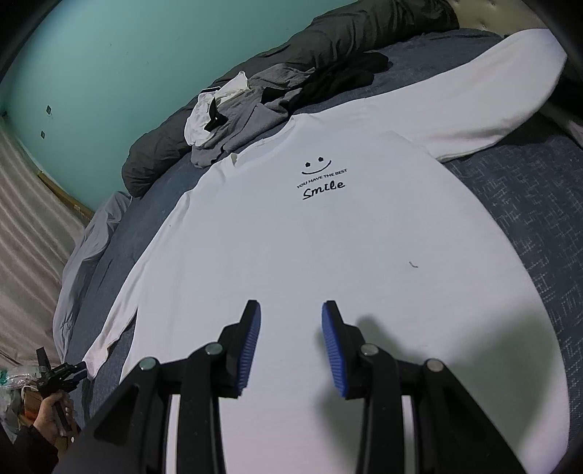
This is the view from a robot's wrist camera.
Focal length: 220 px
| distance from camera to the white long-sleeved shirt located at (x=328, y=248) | 0.19m |
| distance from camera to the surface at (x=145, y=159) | 0.84m |
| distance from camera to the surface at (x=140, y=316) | 0.30m |
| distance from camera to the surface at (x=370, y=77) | 0.37m |
